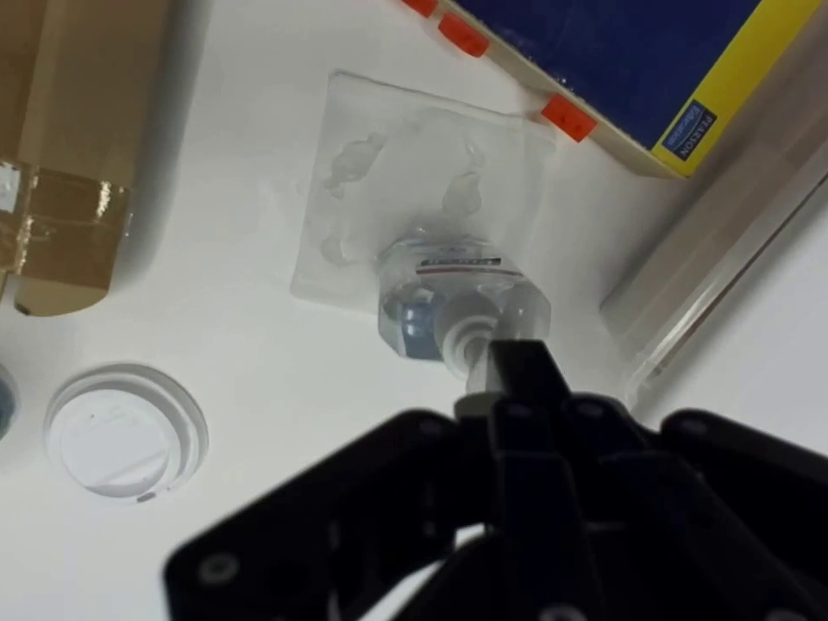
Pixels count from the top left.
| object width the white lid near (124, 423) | 9 cm. |
